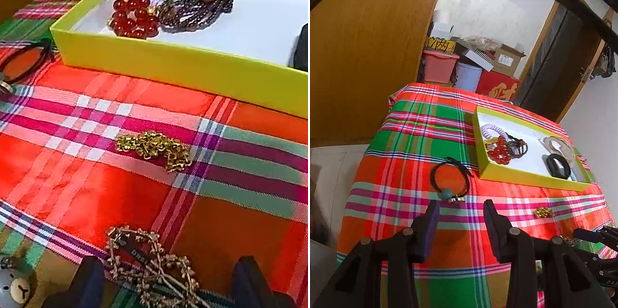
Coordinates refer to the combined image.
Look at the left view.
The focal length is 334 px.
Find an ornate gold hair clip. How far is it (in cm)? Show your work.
Position in the image: (155, 276)
Edge pixels: (141, 304), (179, 256)
Size in the image = √((179 − 141)² + (304 − 256)²) = 61 px
Real size ≈ 2.5 cm
Distance from the camera = focal length × real size ÷ size in the image = 334 × 2.5 ÷ 61 = 13.7 cm
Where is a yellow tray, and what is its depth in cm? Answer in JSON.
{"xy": [255, 78], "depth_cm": 16.0}
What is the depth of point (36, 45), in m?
0.25
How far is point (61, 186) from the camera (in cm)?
17.0
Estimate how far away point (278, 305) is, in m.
0.09
